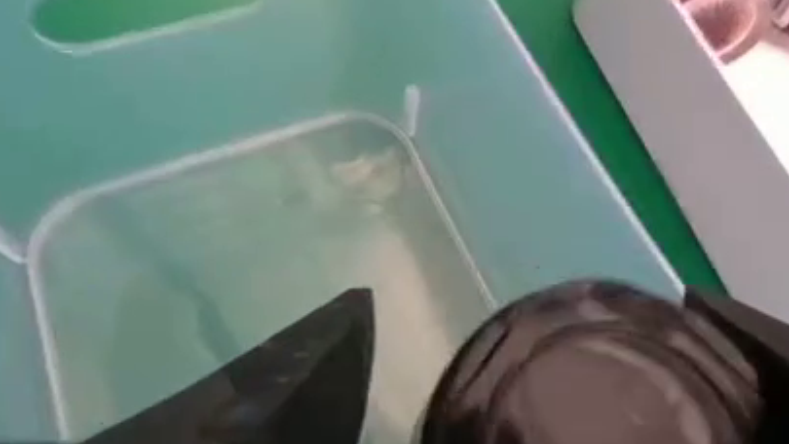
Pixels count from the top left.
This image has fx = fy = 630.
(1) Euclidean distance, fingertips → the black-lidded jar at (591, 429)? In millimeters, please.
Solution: 38 millimeters
